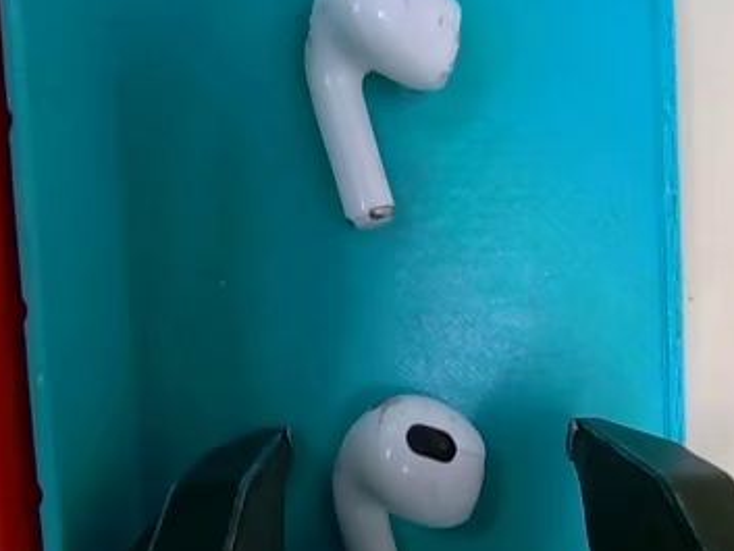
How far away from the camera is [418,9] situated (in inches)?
3.96

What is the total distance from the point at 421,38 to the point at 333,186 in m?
0.02

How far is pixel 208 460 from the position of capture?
0.265 feet

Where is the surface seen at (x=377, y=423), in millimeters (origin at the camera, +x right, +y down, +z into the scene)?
(1, 18, 98)

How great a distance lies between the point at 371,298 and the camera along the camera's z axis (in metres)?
0.10

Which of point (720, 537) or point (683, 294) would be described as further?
point (683, 294)

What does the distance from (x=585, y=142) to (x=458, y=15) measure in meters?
0.03

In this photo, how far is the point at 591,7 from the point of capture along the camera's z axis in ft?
0.38

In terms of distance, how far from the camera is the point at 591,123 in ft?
0.37

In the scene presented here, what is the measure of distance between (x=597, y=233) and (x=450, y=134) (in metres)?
0.03

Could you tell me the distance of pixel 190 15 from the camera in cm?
9.7

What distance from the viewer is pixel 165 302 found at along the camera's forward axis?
97 mm

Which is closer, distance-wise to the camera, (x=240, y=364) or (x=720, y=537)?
(x=720, y=537)

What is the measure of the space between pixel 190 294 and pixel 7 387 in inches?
1.13

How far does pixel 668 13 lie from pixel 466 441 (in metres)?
0.07

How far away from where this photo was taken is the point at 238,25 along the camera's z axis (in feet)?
0.32

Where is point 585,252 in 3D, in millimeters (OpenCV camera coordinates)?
(30, -3, 114)

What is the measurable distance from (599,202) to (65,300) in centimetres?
7.3

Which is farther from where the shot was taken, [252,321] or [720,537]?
[252,321]

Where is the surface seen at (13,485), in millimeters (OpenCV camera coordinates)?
(-32, 19, 72)

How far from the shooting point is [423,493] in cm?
9.8
